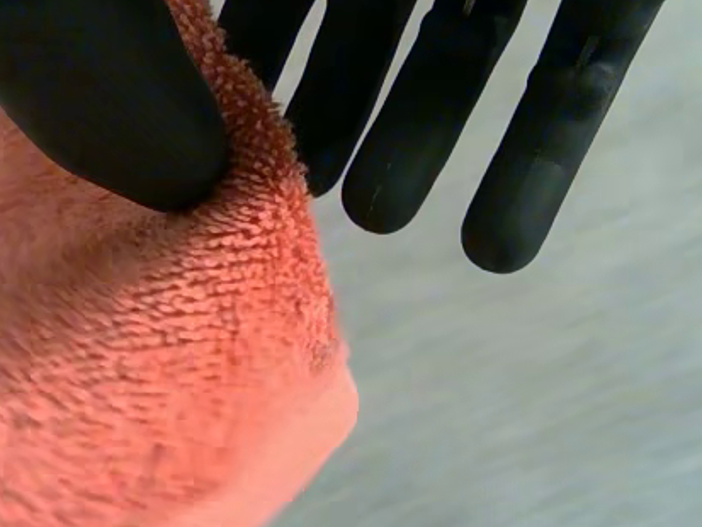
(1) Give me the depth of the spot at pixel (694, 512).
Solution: 0.645 meters.
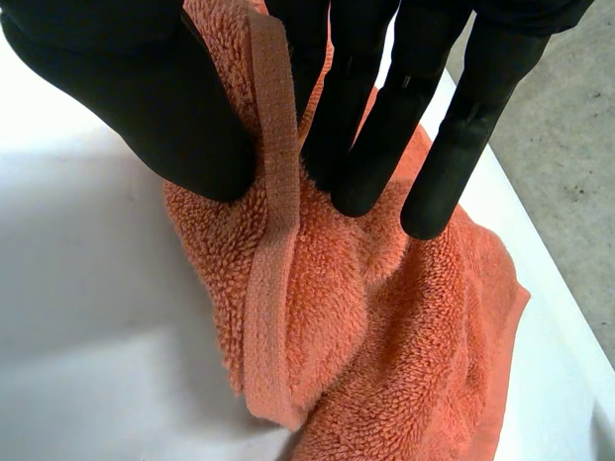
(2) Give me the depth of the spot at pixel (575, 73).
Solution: 0.558 meters.
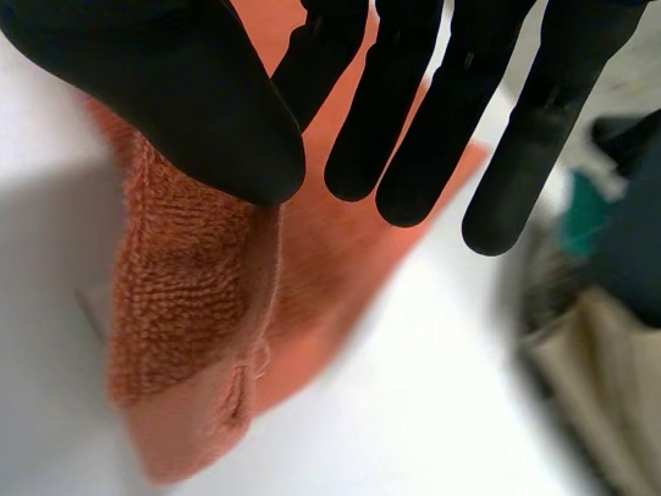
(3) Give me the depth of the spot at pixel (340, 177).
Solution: 0.136 meters.
